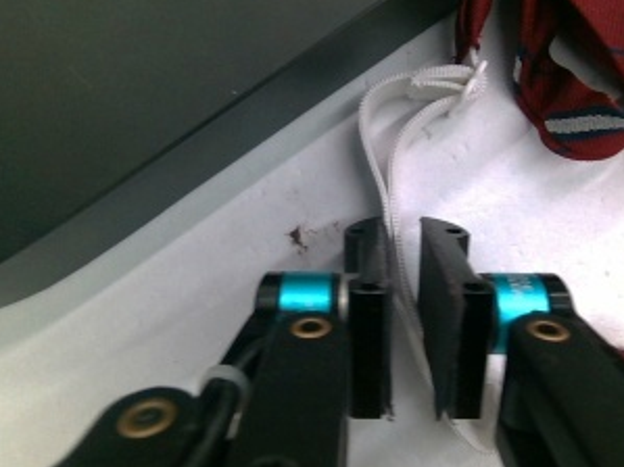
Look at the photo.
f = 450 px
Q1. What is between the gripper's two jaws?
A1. A thin white strap or cord

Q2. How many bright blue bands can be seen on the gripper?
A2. There are two bright blue bands.

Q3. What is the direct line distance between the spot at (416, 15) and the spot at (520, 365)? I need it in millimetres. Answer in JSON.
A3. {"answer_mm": 80}

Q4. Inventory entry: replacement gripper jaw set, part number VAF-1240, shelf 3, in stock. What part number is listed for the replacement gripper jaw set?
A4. The listed part number is VAF-1240.

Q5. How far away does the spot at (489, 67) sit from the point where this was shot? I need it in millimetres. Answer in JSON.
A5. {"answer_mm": 113}

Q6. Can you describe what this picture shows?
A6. A black gripper with bright blue bands has its jaws on either side of a looped white strap above a whitish surface, with dark red fabric at the top right and a dark grey area at the top left.

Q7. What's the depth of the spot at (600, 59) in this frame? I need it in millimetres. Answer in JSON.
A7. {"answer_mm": 101}

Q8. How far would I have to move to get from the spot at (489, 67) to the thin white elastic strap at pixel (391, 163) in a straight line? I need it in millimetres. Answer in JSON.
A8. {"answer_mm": 37}

